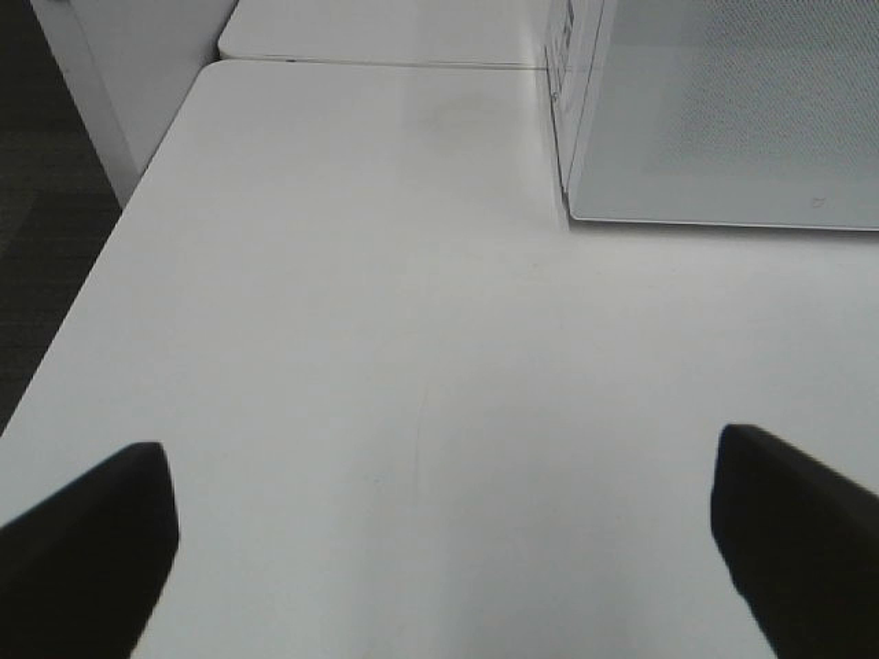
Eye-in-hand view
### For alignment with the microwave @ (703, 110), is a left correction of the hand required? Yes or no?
No.

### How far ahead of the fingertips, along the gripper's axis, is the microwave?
35.4 cm.

